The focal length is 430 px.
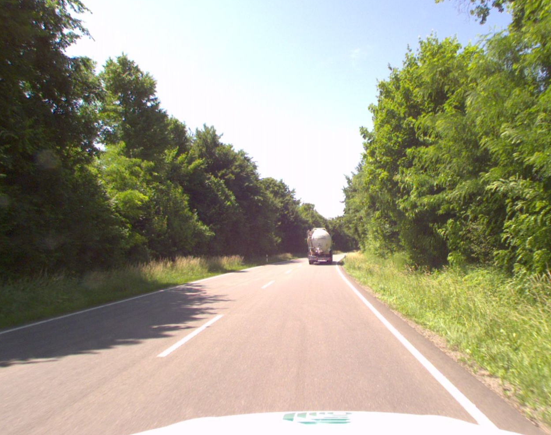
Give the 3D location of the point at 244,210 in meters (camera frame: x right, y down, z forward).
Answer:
(-3.75, -0.79, 55.05)

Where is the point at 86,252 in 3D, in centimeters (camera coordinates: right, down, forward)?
(-917, 175, 2187)

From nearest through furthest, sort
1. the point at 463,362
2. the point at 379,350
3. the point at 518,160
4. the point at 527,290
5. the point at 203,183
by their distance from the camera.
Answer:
the point at 463,362 → the point at 379,350 → the point at 527,290 → the point at 518,160 → the point at 203,183

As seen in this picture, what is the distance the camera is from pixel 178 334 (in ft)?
26.2

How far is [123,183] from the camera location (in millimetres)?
27670

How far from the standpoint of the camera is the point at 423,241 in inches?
864

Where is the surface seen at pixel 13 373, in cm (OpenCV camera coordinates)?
(-332, 198, 565)

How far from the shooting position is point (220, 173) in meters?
49.5

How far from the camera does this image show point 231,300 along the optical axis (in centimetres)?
1362

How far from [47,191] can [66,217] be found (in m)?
1.21

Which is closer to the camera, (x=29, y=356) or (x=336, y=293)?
(x=29, y=356)

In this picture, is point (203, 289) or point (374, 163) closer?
point (203, 289)

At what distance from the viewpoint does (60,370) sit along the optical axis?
5790 millimetres

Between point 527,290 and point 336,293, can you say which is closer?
point 527,290

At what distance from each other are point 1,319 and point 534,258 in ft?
40.1

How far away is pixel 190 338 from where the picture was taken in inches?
300

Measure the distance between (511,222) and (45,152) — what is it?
15.9 m

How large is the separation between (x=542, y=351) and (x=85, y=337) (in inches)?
296

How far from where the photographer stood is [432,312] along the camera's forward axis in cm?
1004

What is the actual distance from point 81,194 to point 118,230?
245 cm

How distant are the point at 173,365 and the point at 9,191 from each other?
1222 cm

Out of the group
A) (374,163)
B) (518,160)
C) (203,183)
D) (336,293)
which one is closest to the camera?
(518,160)

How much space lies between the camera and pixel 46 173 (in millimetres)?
16878
